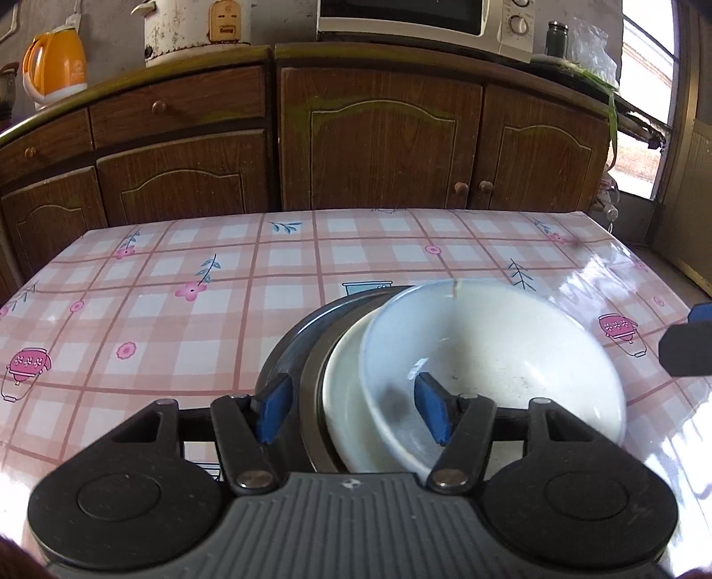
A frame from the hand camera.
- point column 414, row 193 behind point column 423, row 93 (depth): 11.6 cm
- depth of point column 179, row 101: 44.0 cm
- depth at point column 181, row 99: 43.9 cm
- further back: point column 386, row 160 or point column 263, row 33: point column 263, row 33
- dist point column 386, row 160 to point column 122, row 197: 52.7 cm
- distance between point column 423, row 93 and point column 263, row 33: 61.3 cm
